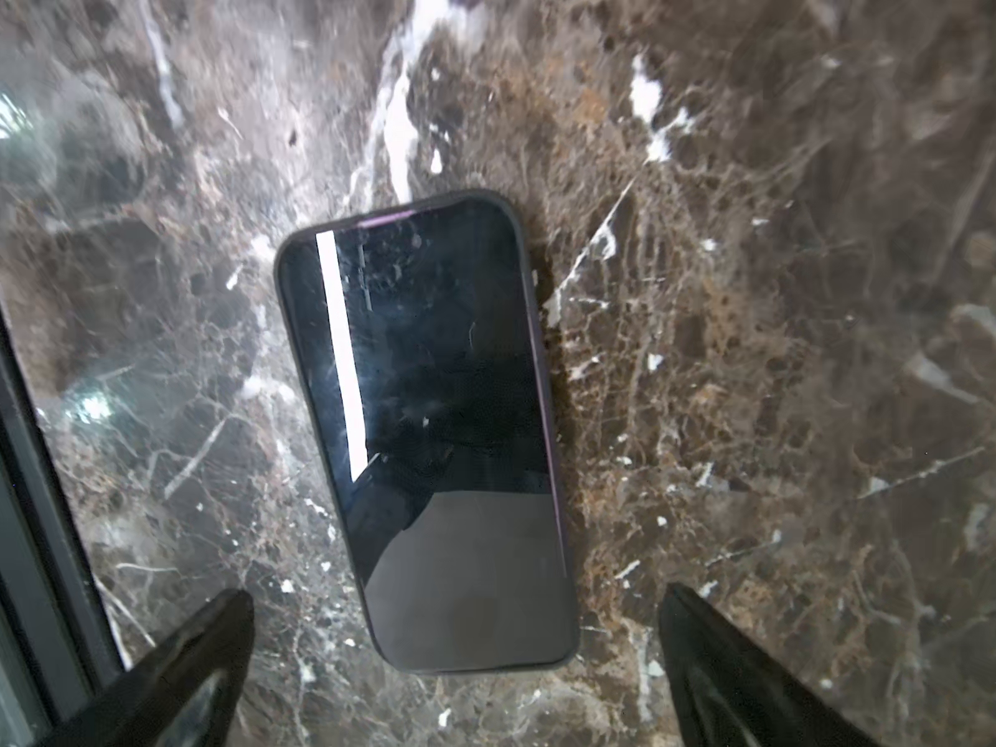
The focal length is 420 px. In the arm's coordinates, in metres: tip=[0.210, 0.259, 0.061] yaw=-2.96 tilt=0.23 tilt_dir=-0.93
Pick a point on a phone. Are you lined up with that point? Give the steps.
Phone: pixel (426, 427)
Where the gripper would land: (464, 488)
Offset right in the picture: about -0.012 m
Offset up in the picture: about 0.021 m
Picture right, in the arm's axes = (cos(yaw), sin(yaw)) = (cos(-2.96), sin(-2.96)) = (-0.984, -0.181)
Picture up, in the arm's axes = (-sin(yaw), cos(yaw)) = (0.181, -0.984)
Move = offset right * picture right + offset up * picture up = -0.012 * (-0.984, -0.181) + 0.021 * (0.181, -0.984) = (0.016, -0.018) m
Goal = tip + move = (0.210, 0.259) + (0.016, -0.018) = (0.226, 0.241) m
Length of the move = sqrt(0.016^2 + (-0.018)^2) = 0.024 m
Lined up (within 0.02 m)? 0.024 >= 0.02, so no
